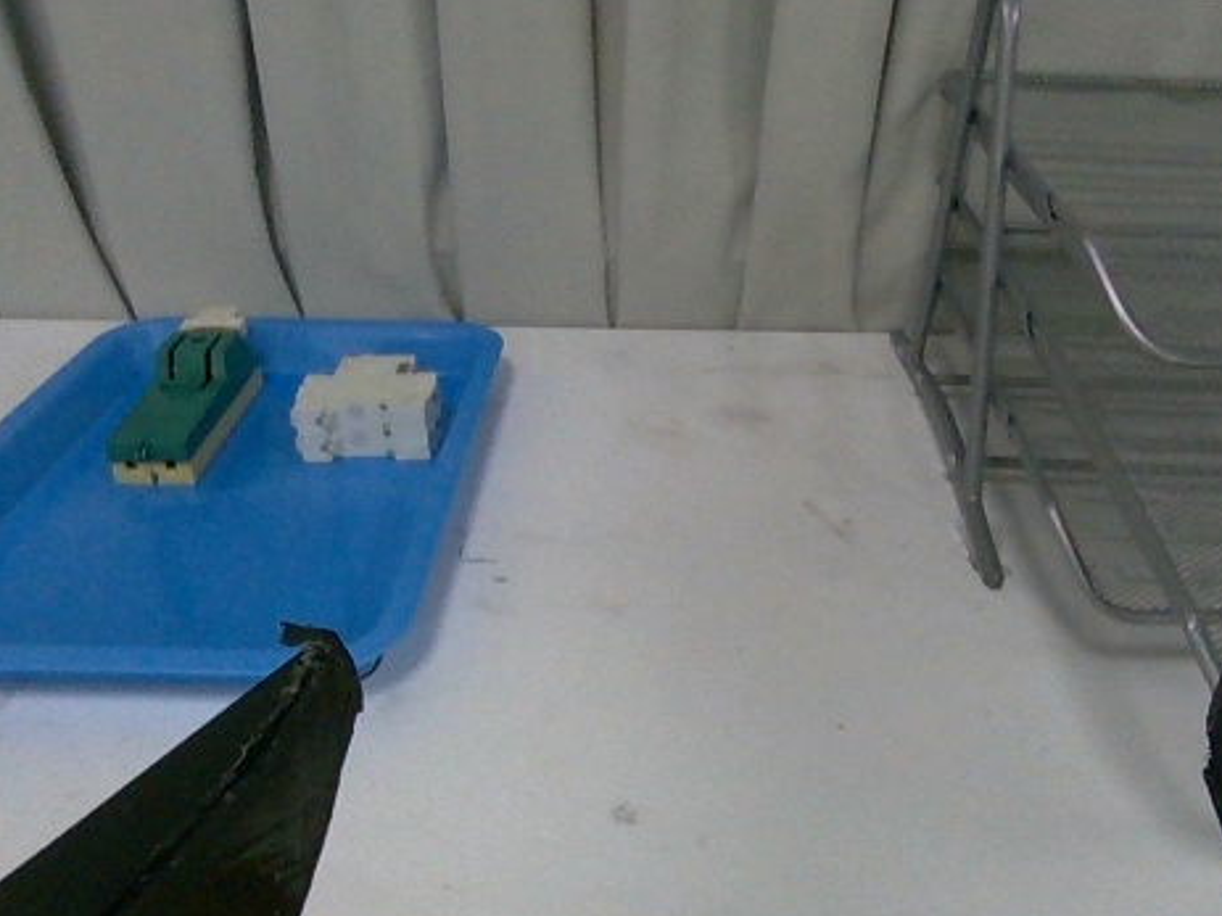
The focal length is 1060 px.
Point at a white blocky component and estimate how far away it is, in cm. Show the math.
Location: (373, 405)
Endpoints: (291, 409), (439, 405)
Size in pixels = sqrt((439 - 291)^2 + (409 - 405)^2) = 148 px
Real size: about 8.4 cm
Depth = focal length * real size / size in pixels = 1060 * 8.4 / 148 = 60.2 cm
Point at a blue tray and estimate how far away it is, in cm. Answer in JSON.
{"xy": [22, 568], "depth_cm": 52.8}
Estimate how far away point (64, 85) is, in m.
0.676
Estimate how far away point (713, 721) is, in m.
0.450
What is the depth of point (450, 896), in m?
0.373
